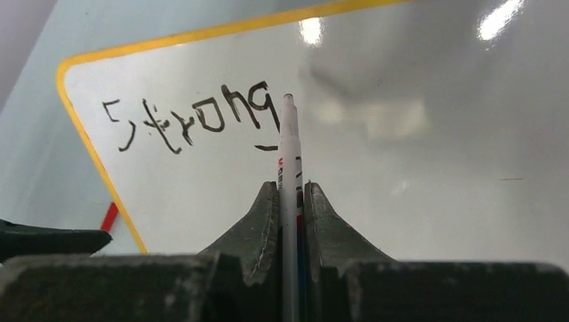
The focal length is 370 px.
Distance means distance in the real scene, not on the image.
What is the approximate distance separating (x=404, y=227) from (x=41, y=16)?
0.798 metres

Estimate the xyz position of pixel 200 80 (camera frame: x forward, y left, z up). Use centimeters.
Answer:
(22.2, 5.0, 4.8)

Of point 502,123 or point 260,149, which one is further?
point 260,149

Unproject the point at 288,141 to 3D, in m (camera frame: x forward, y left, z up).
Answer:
(0.147, -0.002, 0.008)

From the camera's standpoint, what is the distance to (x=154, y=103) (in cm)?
24.0

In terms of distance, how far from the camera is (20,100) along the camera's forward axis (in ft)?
2.049

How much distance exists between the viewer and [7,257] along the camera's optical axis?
328 millimetres

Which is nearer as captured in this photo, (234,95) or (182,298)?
(182,298)

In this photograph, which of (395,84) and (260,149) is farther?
(260,149)

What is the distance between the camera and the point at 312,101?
20.8cm

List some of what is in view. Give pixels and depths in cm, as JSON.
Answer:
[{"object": "lettering", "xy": [194, 117], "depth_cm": 23.6}, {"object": "thin white marker", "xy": [290, 147], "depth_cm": 14.5}]

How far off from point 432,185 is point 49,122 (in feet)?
1.910

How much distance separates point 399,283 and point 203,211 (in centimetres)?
25.5

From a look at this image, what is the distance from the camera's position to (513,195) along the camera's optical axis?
0.660ft

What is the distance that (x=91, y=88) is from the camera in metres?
0.246

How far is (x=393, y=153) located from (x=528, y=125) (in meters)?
0.068

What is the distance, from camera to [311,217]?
104 millimetres

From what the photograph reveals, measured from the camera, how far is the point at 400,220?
0.758ft
